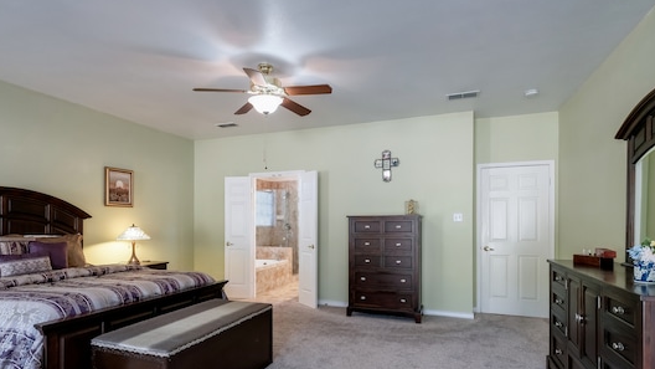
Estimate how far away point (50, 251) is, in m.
3.514
